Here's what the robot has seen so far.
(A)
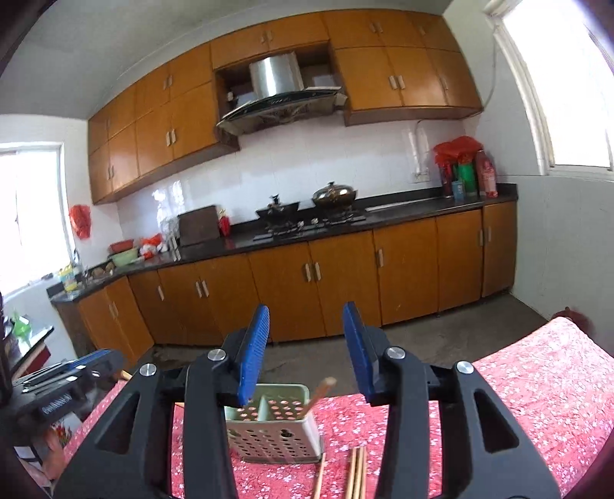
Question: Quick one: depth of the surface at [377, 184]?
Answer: Approximately 5.8ft.

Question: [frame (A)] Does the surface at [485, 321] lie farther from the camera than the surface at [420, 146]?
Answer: Nope.

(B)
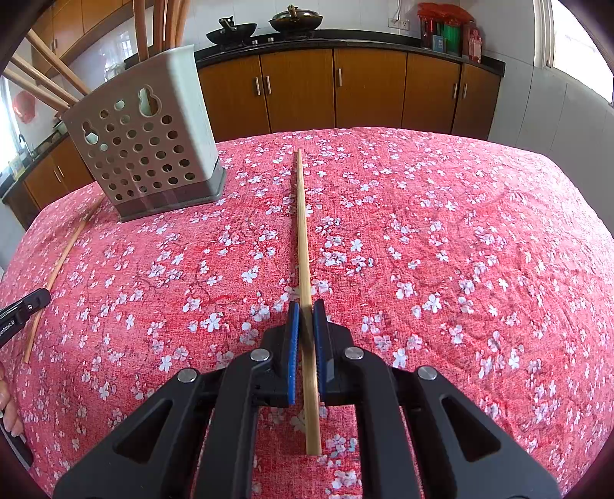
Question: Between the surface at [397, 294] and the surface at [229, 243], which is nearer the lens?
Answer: The surface at [397, 294].

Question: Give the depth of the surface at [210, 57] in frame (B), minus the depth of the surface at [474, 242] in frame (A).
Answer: -1.2ft.

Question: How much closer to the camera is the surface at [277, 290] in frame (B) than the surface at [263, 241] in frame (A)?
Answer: 4.1ft.

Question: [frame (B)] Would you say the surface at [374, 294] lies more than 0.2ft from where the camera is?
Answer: Yep.

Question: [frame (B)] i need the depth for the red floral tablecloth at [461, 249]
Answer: Approximately 0.5ft.

